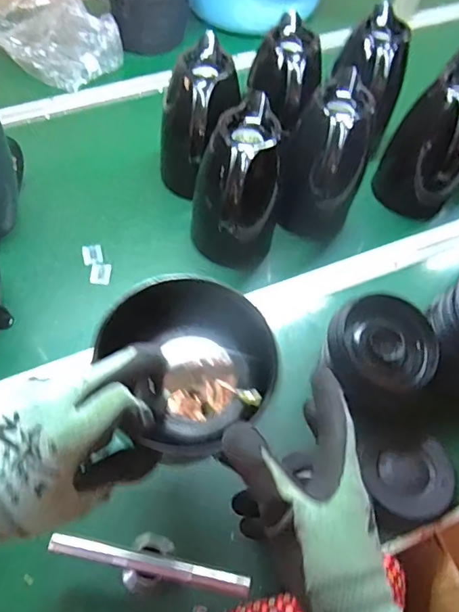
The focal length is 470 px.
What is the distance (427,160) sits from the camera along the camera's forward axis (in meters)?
0.777

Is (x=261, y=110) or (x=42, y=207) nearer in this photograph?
(x=261, y=110)

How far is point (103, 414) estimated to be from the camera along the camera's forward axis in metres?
0.259

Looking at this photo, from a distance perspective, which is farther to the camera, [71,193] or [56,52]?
[56,52]

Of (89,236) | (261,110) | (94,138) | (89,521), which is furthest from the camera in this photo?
(94,138)

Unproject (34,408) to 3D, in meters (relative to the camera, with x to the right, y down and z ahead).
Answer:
(-0.110, 0.058, 0.253)

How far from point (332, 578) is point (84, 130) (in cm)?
85.8

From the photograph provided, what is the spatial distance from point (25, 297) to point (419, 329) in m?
0.534

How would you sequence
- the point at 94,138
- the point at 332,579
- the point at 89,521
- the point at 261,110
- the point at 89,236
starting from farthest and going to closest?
the point at 94,138 → the point at 89,236 → the point at 261,110 → the point at 89,521 → the point at 332,579

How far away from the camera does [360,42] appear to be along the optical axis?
0.789m

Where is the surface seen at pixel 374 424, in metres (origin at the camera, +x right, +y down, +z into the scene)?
(0.170, 0.143, 0.573)

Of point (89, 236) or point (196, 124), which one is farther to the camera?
point (89, 236)

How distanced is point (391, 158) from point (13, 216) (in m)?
0.613

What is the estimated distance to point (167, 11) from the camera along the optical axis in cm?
102.4

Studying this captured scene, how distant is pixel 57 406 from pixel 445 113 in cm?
69.9

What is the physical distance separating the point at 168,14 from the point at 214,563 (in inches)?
40.89

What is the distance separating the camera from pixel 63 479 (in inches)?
9.84

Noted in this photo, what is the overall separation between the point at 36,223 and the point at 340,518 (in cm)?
66.7

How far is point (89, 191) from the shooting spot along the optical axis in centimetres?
81.9

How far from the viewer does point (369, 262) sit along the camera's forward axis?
0.778 meters

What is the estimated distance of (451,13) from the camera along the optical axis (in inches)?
47.65

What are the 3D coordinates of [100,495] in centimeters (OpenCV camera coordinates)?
(-8.3, 12.2, 28.9)

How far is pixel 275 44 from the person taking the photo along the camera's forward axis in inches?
29.05
